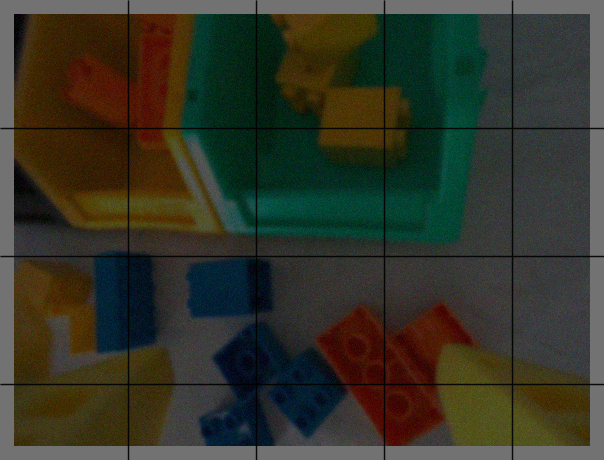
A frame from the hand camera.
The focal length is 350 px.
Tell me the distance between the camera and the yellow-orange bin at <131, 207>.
21.4 centimetres.
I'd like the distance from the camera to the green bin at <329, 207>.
17.1 centimetres.
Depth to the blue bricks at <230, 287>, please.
19.5 centimetres.
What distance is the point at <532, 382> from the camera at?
6.9 centimetres.
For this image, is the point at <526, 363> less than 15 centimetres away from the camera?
Yes.
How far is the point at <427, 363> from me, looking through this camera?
16.9 centimetres.
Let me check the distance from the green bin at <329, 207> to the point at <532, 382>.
11.4 centimetres.
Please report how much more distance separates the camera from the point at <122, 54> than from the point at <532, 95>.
7.8 centimetres.
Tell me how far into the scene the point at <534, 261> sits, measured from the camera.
17.3 centimetres.
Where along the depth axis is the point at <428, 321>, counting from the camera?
17.2 centimetres.
